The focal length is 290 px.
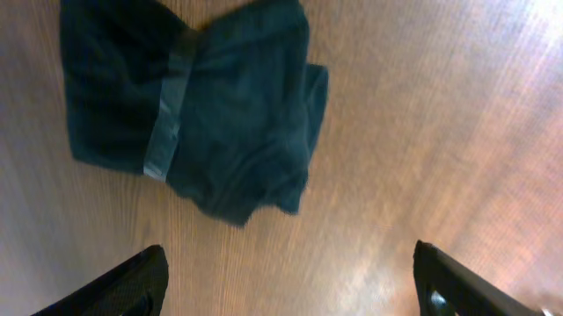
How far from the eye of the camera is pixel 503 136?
0.516ft

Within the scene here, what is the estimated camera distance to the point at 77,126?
8.21 inches

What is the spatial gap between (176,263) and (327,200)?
0.165 metres

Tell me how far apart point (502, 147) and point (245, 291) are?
23.2 centimetres

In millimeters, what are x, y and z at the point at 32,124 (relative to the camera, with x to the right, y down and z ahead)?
(-201, -27, 230)

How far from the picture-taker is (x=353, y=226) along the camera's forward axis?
0.679ft

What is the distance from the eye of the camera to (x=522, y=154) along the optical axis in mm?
160

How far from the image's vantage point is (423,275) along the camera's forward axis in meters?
0.087

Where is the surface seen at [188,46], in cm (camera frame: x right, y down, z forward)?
(-5.1, -6.3, 16.1)

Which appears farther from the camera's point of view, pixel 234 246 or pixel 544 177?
pixel 234 246

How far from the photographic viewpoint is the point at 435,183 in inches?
7.03

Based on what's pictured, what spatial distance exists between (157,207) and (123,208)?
0.036 m

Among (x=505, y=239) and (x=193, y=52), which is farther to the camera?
(x=505, y=239)

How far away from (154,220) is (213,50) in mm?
166

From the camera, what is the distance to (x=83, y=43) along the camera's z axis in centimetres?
18.1

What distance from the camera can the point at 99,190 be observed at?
24.7cm

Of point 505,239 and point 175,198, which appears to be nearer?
point 505,239
